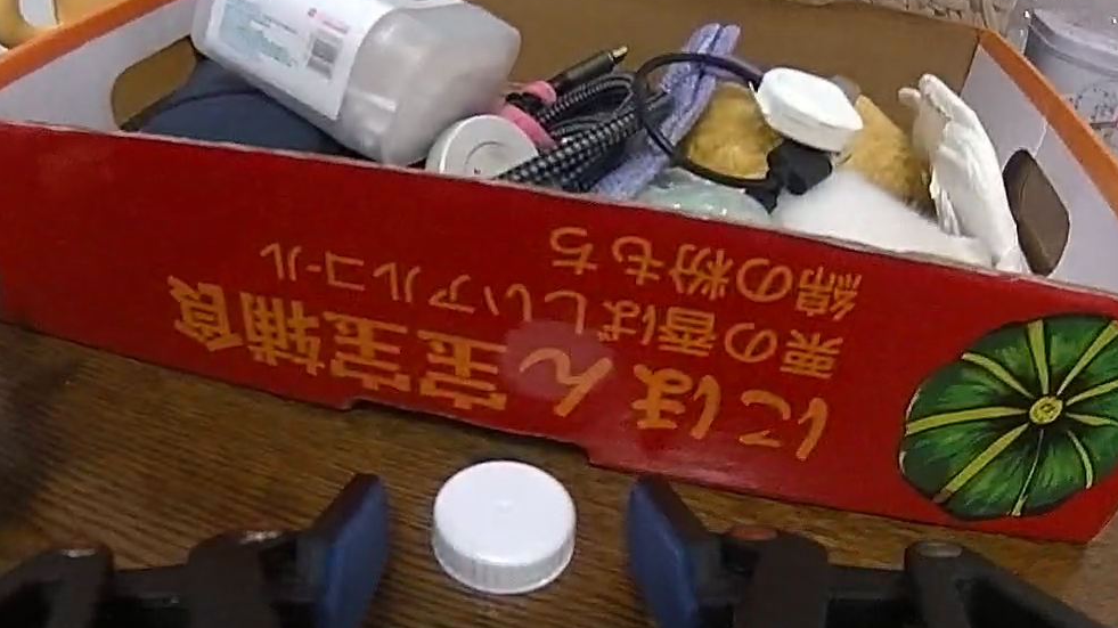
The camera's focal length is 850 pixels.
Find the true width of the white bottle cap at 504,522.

2.9 cm

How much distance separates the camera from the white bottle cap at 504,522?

16.6 cm

